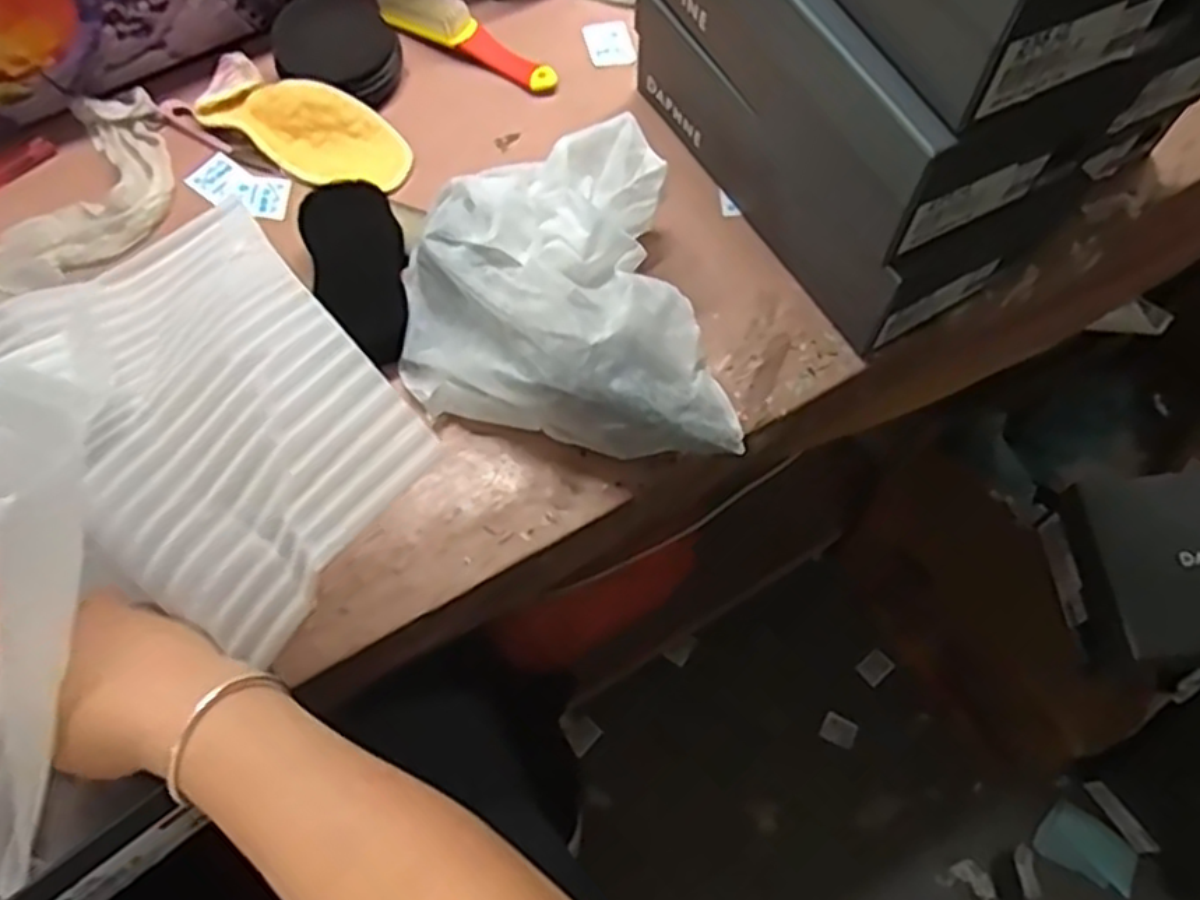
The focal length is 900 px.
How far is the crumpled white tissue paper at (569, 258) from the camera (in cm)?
57.2
